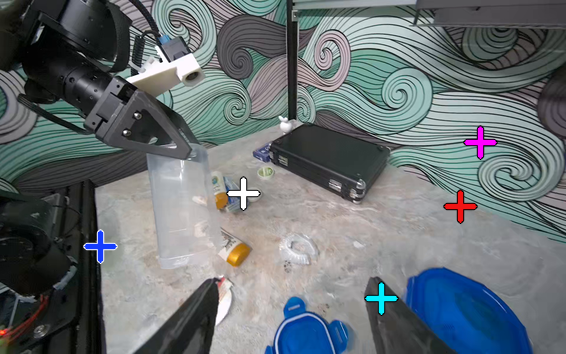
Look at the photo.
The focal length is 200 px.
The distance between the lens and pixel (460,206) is 50 centimeters.
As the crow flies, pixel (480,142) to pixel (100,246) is 85 centimeters.
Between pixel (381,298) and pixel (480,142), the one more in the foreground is pixel (381,298).
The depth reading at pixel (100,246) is 40 centimeters.
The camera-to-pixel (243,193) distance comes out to 52 centimeters.
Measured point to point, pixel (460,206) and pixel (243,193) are 55 centimeters apart.
